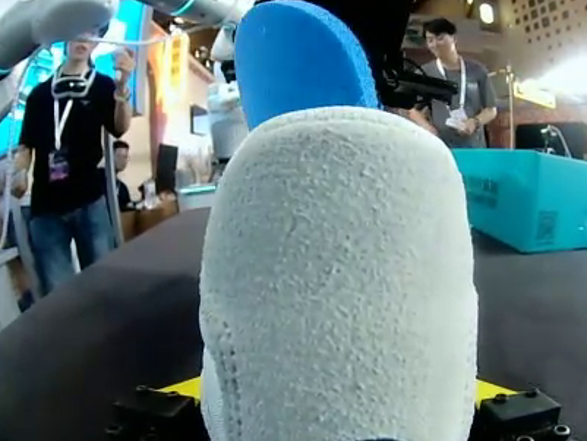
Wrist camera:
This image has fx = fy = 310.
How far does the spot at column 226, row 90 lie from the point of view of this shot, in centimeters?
About 166.4 centimeters.
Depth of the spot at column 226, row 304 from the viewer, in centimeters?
It's about 6.1 centimeters away.
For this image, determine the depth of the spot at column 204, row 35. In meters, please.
That's 5.302 meters.
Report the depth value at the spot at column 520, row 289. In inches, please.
The spot at column 520, row 289 sits about 9.3 inches away.
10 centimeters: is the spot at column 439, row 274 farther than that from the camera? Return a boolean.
false
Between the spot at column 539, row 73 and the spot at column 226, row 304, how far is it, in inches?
Around 272.6 inches.
